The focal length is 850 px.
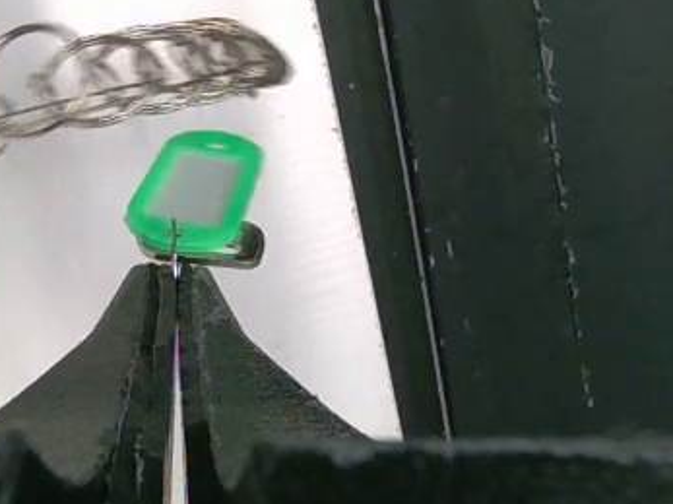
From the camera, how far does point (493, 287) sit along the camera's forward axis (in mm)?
403

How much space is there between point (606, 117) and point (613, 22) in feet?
0.13

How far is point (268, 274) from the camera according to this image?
14.93 inches

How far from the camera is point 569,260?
404 mm

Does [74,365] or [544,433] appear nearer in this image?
[74,365]

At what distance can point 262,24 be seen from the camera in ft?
1.14

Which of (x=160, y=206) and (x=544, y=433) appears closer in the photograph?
(x=160, y=206)

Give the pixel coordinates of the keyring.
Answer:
(101, 78)

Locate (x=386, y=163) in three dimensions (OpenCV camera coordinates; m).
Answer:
(0.021, -0.039, 0.381)

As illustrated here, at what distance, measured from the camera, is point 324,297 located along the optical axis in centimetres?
38.7

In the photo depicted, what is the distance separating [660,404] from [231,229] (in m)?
0.33

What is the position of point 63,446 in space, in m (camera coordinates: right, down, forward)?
(-0.024, 0.017, 0.072)

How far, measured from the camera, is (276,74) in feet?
1.16

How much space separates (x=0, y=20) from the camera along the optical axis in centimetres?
32.6

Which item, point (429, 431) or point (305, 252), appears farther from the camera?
point (429, 431)

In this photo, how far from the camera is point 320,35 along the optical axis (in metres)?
0.35

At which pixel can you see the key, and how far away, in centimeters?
(194, 194), 16.5 centimeters

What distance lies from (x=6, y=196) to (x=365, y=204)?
0.16m

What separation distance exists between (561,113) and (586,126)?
1.3cm
